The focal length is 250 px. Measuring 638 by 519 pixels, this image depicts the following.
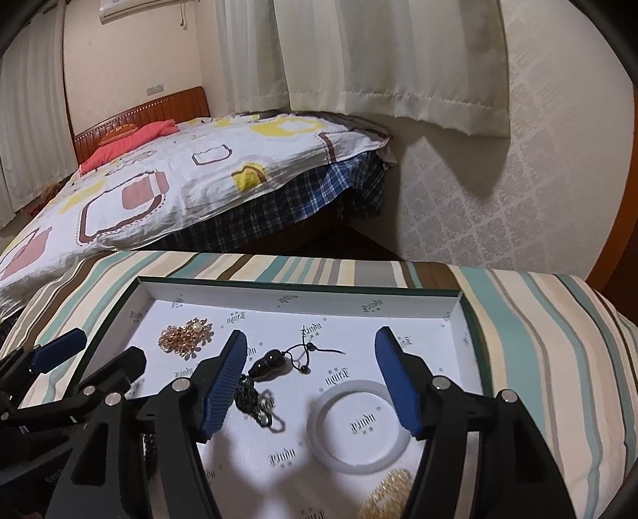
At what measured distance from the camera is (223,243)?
597 mm

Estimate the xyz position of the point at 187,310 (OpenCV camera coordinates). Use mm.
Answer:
(-133, 51, 227)

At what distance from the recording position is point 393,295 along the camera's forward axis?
0.634ft

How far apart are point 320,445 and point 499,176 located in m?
0.667

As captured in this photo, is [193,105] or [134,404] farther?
[193,105]

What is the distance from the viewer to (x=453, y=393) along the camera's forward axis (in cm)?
6.0

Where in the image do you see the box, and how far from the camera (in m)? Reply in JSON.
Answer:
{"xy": [300, 292], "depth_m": 0.204}

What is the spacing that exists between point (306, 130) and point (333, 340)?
0.687m

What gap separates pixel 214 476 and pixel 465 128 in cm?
66.3

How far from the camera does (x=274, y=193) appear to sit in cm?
61.9

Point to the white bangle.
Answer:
(363, 426)

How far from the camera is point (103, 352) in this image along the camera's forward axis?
0.164 m

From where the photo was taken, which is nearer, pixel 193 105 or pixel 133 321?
pixel 133 321

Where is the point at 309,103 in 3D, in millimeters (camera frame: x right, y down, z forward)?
(-29, -579, 804)

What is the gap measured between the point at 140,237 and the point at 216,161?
10.79 inches

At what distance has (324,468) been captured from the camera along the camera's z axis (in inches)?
4.62

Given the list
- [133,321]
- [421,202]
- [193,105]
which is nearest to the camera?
[133,321]

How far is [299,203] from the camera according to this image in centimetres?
66.0

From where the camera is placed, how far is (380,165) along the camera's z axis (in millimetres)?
770
